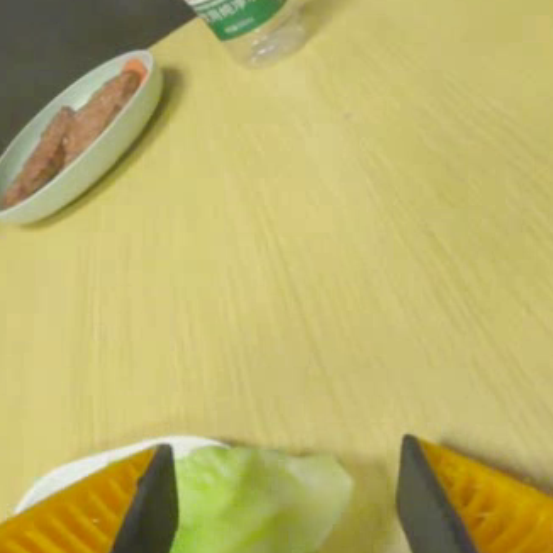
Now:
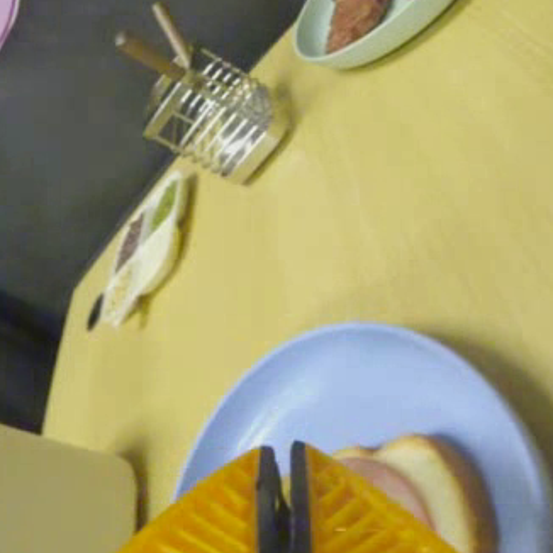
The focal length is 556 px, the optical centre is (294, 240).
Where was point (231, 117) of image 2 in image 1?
out of view
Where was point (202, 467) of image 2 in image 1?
out of view
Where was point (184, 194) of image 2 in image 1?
out of view
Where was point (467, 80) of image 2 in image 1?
[45, 276]
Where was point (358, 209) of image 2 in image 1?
out of view
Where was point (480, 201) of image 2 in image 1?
[2, 390]
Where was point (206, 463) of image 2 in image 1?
out of view
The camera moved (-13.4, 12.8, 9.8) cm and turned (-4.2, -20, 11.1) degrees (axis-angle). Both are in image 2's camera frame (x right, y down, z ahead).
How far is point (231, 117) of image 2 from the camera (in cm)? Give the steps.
In image 1: out of view, so can't triangulate
Estimated depth ≈ 44.4 cm
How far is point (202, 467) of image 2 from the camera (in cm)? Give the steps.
In image 1: out of view, so can't triangulate
Estimated depth ≈ 27.0 cm
